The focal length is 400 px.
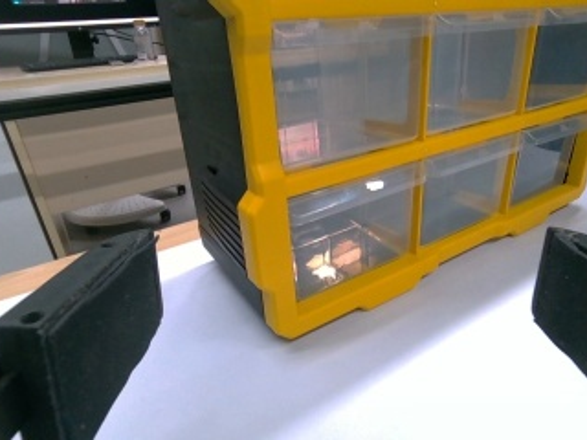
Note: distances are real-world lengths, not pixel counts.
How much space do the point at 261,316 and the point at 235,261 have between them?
0.045 m

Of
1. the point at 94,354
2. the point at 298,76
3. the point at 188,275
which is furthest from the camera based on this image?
the point at 188,275

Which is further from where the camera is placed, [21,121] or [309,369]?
[21,121]

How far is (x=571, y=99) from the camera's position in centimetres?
37.8

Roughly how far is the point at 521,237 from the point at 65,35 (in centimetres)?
177.1

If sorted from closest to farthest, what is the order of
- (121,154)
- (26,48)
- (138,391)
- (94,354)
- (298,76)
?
(94,354)
(298,76)
(138,391)
(121,154)
(26,48)

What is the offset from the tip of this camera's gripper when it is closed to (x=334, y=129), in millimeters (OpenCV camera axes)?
(13, -64, 134)

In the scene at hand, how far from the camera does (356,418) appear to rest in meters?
0.222

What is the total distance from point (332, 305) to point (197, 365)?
0.101 meters

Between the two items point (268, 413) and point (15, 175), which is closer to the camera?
point (268, 413)

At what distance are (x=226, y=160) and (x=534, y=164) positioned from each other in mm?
314

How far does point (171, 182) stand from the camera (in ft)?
4.681

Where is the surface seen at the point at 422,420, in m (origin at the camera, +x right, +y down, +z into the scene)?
(0.072, 0.112, 0.219)

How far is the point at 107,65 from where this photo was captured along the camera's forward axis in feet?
4.642

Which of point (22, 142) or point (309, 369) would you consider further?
point (22, 142)

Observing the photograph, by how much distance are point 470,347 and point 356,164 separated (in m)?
0.145

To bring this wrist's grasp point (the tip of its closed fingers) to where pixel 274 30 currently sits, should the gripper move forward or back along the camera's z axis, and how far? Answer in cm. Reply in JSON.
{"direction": "forward", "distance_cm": 8.4}

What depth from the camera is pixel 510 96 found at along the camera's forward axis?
0.331 metres

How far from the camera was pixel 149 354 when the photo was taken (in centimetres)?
28.1

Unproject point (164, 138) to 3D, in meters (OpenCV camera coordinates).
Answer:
(-0.438, -0.276, 1.358)

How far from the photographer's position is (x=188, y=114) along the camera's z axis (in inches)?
11.73

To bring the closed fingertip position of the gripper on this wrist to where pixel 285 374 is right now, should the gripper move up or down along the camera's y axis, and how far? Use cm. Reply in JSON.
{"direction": "down", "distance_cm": 9.2}

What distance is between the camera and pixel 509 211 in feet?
1.259

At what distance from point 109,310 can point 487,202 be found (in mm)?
368

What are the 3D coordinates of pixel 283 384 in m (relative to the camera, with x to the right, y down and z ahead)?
(-0.006, 0.103, 0.249)

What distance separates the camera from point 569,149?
41.5cm

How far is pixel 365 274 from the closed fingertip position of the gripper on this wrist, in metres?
0.202
